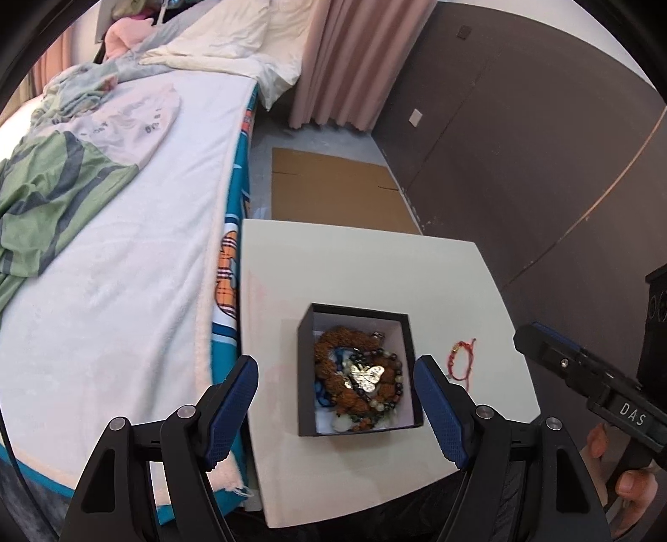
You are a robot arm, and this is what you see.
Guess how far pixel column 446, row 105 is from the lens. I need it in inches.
Pixel column 446, row 105 sits about 39.5 in away.
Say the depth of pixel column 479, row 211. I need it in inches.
It's about 34.4 in away.
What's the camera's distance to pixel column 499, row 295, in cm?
It's 42.3 cm away.
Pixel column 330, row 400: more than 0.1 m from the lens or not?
Yes
